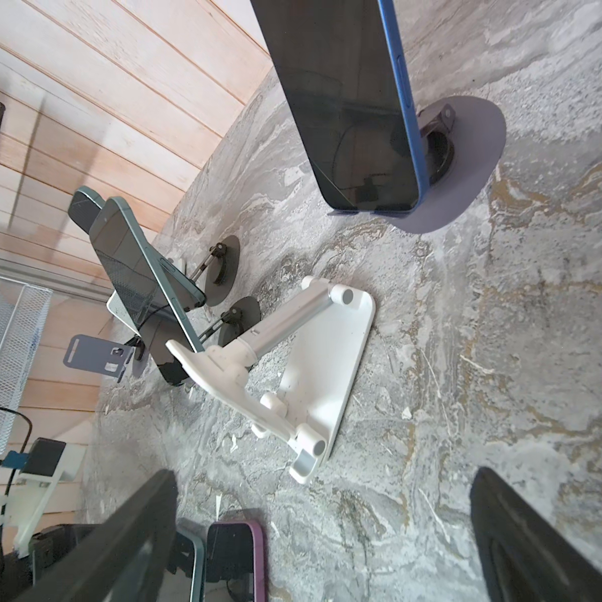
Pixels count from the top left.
You point straight at the blue-edged phone @ 333,42 after moving 7 mm right and 112 mm up.
The image puts the blue-edged phone @ 333,42 at a depth of 138 mm.
For the fingers to line up with the grey round-based stand @ 477,132, the hand should shift 92 mm right.
The horizontal offset in the image from the tool tip to the white folding stand @ 313,387 is 4 mm left.
For the fingertips to be even with the white folding stand @ 313,387, the arm must advance 117 mm.
Seen from the wrist camera, the grey round-based stand @ 477,132 sits off the gripper axis vertically, at 78 mm up.
